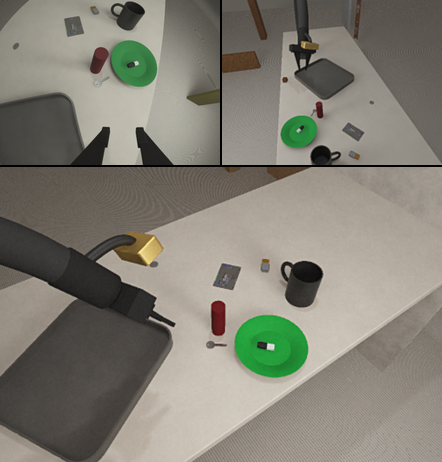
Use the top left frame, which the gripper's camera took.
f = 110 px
the key horizontal side vs hand - Left.
the plate sideways correction - 26 millimeters right.
fingers to the key forward along the gripper's pointing direction - 201 millimeters.
vertical aim offset for the tray, gripper frame - 104 millimeters down.
